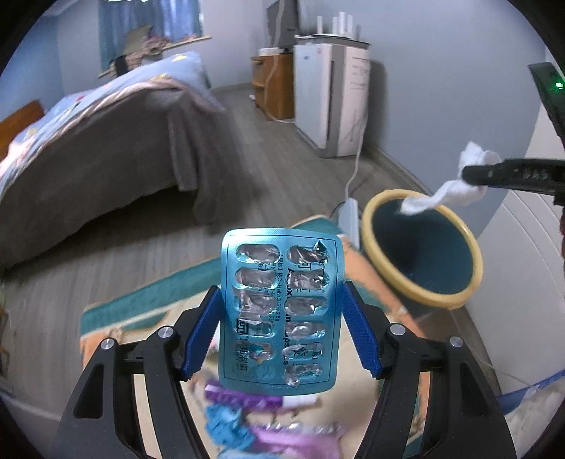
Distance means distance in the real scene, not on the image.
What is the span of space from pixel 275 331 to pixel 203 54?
10.544 ft

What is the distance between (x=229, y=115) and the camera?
61.65 inches

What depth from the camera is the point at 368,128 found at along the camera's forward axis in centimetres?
96.5

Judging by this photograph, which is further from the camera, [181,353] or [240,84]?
[240,84]

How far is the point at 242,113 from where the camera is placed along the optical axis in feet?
5.211

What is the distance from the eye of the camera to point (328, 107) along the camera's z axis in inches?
32.30

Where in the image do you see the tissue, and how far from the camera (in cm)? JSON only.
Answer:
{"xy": [445, 194], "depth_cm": 13.4}

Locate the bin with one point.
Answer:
[473, 247]

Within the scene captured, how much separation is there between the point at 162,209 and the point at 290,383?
0.866 meters

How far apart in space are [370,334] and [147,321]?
0.313 metres

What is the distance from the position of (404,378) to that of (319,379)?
6.6 cm

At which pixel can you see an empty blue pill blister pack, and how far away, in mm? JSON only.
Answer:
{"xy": [281, 311], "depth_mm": 107}

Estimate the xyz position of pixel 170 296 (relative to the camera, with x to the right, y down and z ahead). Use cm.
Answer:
(-16.8, 9.5, 28.4)

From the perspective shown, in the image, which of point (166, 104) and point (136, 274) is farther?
point (136, 274)

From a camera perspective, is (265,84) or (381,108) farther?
(265,84)

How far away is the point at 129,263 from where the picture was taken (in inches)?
23.94

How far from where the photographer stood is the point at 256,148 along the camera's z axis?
1096 millimetres

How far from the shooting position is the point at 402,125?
0.737 metres

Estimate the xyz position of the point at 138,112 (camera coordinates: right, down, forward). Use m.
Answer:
(-0.417, -0.350, 0.452)

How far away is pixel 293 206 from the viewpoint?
2.533 ft
